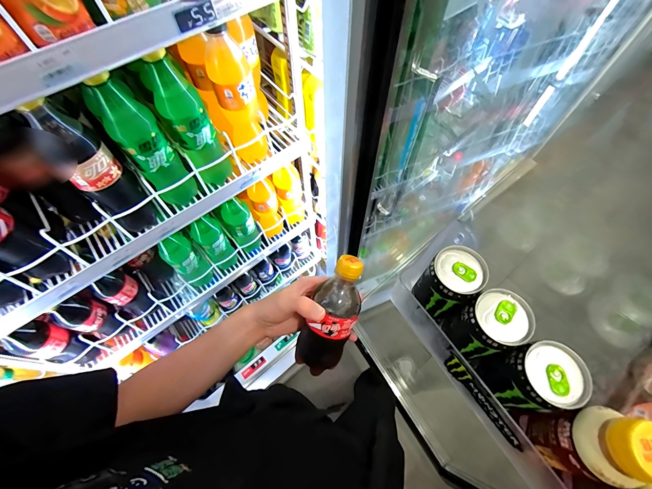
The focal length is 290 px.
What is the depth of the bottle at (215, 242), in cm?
69.4
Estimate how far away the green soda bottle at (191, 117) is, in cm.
46.8
